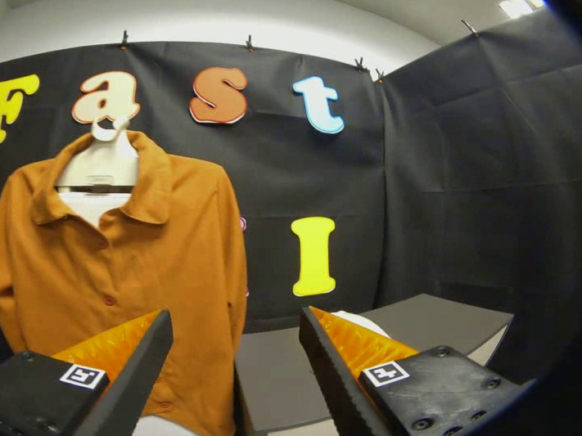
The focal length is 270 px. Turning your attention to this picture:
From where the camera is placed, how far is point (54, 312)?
24.6 cm

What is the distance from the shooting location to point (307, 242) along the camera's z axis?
3.118 feet

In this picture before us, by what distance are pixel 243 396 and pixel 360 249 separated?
856 millimetres

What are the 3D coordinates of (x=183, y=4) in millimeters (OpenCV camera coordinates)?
(-473, -1264, 858)

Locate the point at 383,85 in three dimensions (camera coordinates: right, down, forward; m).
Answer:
(0.527, -0.773, 1.196)

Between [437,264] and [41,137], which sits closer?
[41,137]

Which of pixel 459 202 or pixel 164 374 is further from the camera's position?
pixel 459 202

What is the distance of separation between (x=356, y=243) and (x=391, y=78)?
97.9cm

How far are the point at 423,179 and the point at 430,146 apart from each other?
0.167 m

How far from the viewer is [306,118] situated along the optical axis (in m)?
0.975

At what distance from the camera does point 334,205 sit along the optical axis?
1.012m

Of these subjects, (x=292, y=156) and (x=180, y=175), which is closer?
(x=180, y=175)

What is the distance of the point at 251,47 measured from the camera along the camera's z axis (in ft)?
2.945

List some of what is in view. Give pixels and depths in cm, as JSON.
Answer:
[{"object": "grey table", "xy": [281, 377], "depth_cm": 34.7}, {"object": "orange-brown buttoned shirt", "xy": [117, 262], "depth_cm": 30.3}, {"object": "raised dark slab", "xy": [436, 320], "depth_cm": 46.5}, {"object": "white mannequin torso", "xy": [99, 168], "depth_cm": 31.7}]

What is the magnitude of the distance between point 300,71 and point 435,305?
1.091 meters

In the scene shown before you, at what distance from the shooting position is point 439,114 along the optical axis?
97.0 cm

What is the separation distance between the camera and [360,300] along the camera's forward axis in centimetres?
107.1

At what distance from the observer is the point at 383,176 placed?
1.151 meters
